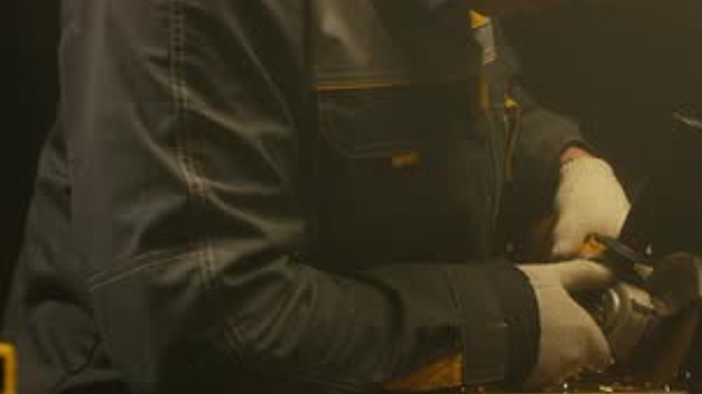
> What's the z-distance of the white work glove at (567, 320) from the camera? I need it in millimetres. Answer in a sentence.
The camera sees the white work glove at (567, 320) at a depth of 1727mm.
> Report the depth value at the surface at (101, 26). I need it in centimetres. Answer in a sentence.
The surface at (101, 26) lies at roughly 159.7cm from the camera.
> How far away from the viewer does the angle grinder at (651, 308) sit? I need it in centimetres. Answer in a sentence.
The angle grinder at (651, 308) lies at roughly 180.1cm from the camera.
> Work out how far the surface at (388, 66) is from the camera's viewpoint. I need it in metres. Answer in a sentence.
From the viewpoint of this photo, the surface at (388, 66) is 1.654m away.
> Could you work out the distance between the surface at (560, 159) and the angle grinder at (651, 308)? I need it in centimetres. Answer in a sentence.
The vector from the surface at (560, 159) to the angle grinder at (651, 308) has a length of 30.8cm.
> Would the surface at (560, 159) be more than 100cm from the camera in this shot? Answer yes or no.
Yes.
